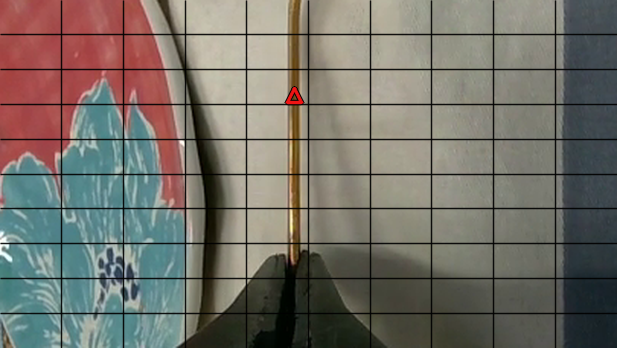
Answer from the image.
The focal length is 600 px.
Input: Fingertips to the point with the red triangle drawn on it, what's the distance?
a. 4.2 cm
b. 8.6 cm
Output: a. 4.2 cm
